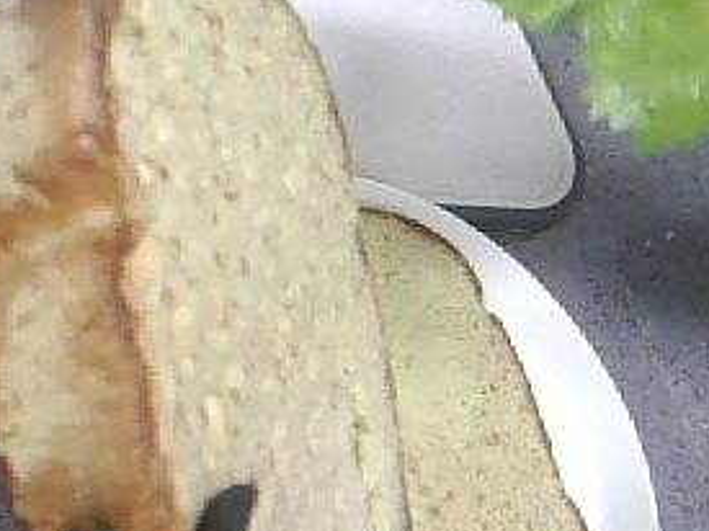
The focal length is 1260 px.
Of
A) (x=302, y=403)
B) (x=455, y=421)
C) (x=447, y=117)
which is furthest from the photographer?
(x=447, y=117)

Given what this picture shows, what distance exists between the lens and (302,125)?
0.17 m

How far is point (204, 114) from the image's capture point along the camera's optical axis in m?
0.13

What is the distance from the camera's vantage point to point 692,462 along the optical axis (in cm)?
46.8

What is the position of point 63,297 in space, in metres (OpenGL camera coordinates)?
(-0.026, -0.003, -0.113)

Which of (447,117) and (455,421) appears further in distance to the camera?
(447,117)

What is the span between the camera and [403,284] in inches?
15.40

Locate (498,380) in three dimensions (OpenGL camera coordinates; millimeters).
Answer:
(44, -36, -398)

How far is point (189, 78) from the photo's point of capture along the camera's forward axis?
13.1 centimetres

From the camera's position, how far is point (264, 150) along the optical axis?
0.15 meters

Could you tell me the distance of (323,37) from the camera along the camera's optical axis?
47.5 cm

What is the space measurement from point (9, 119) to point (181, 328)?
25mm

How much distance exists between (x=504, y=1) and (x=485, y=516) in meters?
0.15

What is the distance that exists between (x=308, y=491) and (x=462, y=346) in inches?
9.80

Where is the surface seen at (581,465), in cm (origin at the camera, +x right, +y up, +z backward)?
(7.3, -6.5, -42.1)

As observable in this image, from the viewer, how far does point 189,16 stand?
0.439 feet

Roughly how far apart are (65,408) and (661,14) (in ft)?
0.64

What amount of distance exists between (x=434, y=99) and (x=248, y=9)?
0.34m

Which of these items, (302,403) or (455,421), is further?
(455,421)

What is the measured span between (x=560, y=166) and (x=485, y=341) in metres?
0.13

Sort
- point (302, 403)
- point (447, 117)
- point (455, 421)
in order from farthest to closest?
point (447, 117) → point (455, 421) → point (302, 403)

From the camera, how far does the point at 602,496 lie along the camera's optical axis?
0.42 m
